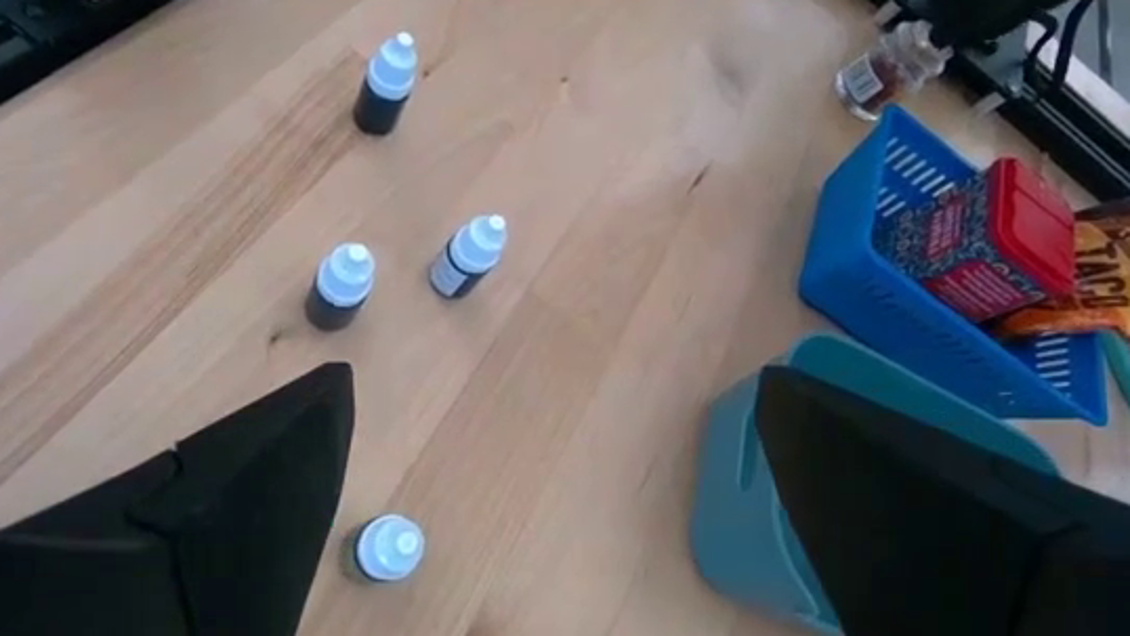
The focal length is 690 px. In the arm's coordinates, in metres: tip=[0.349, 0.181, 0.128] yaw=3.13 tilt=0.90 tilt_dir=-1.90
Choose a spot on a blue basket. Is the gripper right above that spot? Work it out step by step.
Blue basket: at (1032, 378)
Going straight down, the gripper lands at: (389, 506)
Offset right in the image ≈ 0.285 m
Offset up in the image ≈ 0.070 m
Image right, in the arm's axes = (cos(yaw), sin(yaw)) = (cos(3.13), sin(3.13)) = (-1.000, 0.012)
Image up, in the arm's axes = (-sin(yaw), cos(yaw)) = (-0.012, -1.000)
Move = offset right * image right + offset up * image up = 0.285 * (-1.000, 0.012) + 0.070 * (-0.012, -1.000) = (-0.286, -0.067) m
Target = tip + move = (0.349, 0.181) + (-0.286, -0.067) = (0.063, 0.114) m
Distance to move = sqrt((-0.286)^2 + (-0.067)^2) = 0.294 m
Lined up (within 0.02 m)? 0.294 >= 0.02, so no
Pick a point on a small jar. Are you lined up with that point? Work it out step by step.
Small jar: at (902, 64)
Going straight down, the gripper lands at: (389, 506)
Offset right in the image ≈ 0.294 m
Offset up in the image ≈ 0.277 m
Image right, in the arm's axes = (cos(yaw), sin(yaw)) = (cos(3.13), sin(3.13)) = (-1.000, 0.012)
Image up, in the arm's axes = (-sin(yaw), cos(yaw)) = (-0.012, -1.000)
Move = offset right * image right + offset up * image up = 0.294 * (-1.000, 0.012) + 0.277 * (-0.012, -1.000) = (-0.297, -0.273) m
Target = tip + move = (0.349, 0.181) + (-0.297, -0.273) = (0.052, -0.092) m
Distance to move = sqrt((-0.297)^2 + (-0.273)^2) = 0.403 m
Lined up (within 0.02 m)? 0.403 >= 0.02, so no
